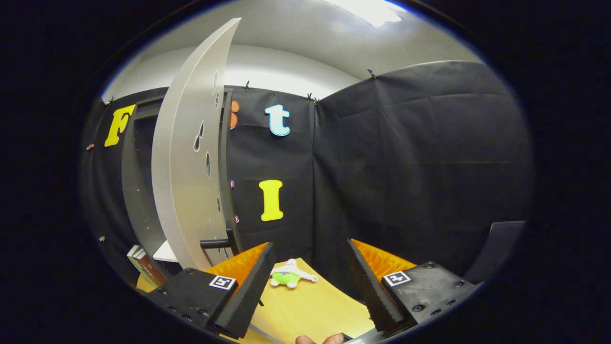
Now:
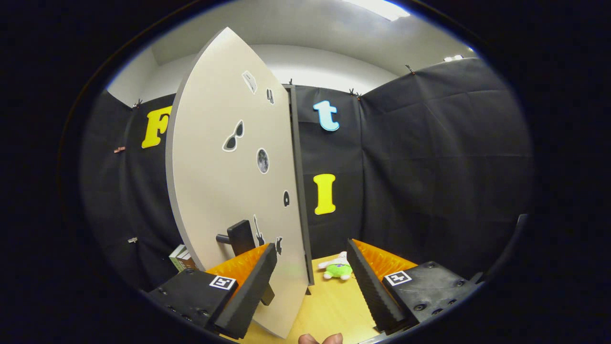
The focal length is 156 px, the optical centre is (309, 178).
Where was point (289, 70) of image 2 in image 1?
[246, 72]
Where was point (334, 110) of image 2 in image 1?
[287, 114]
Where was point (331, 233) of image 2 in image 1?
[277, 240]
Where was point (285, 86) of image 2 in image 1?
[227, 89]
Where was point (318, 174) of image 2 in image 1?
[264, 180]
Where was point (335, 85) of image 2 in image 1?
[293, 89]
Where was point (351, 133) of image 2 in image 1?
[303, 139]
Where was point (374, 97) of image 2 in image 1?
[331, 102]
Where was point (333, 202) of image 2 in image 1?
[281, 209]
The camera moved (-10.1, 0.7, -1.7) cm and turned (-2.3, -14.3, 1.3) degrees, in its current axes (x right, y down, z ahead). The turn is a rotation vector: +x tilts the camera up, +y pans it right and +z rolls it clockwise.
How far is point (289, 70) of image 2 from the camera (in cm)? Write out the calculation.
In image 1: (246, 72)
Lens distortion: too large to triangulate
Depth by eye: about 97.7 cm
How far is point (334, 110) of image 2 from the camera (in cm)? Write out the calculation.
In image 1: (287, 114)
Lens distortion: too large to triangulate
Depth by eye: about 109.8 cm
